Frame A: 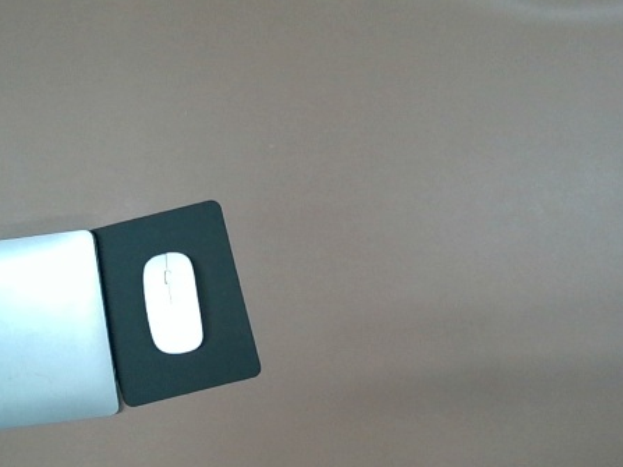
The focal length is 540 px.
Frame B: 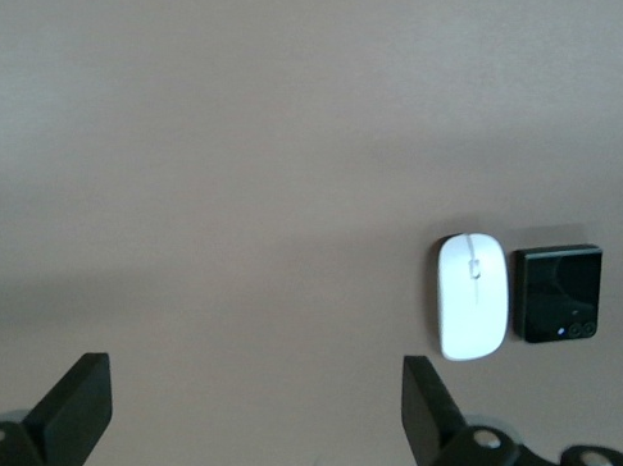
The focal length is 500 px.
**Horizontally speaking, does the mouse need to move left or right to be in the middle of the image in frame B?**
left

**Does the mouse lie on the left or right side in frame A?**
left

